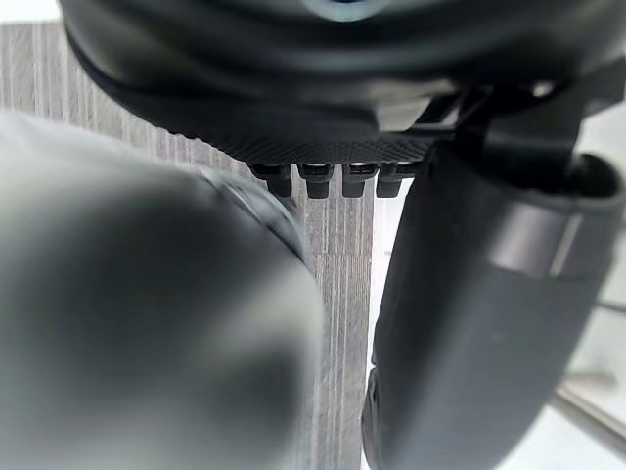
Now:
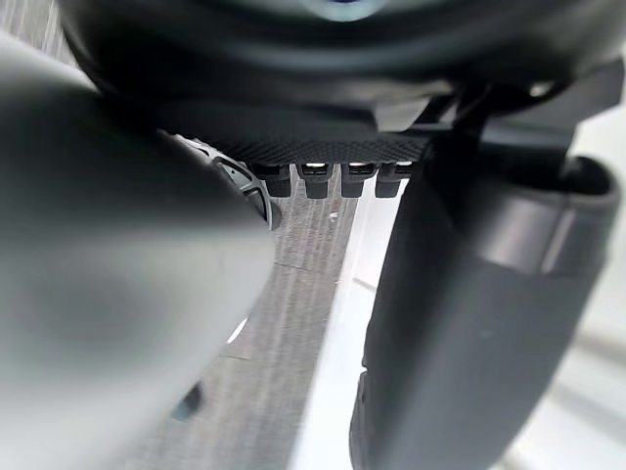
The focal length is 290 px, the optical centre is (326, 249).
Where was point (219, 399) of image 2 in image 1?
hidden
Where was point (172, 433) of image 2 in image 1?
hidden
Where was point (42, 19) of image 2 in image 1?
[27, 60]
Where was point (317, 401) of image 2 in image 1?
hidden
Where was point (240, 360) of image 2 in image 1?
hidden
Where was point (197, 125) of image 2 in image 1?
on the gripper
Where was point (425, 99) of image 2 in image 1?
on the gripper
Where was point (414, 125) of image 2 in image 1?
on the gripper
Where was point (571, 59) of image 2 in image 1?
on the gripper
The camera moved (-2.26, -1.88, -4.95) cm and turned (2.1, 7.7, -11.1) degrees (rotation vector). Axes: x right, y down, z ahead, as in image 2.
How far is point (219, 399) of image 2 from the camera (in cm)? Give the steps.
Match in image 1: hidden, so can't triangulate
Depth ≈ 61.4 cm
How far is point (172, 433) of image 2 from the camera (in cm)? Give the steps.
Match in image 1: hidden, so can't triangulate
Depth ≈ 60.4 cm
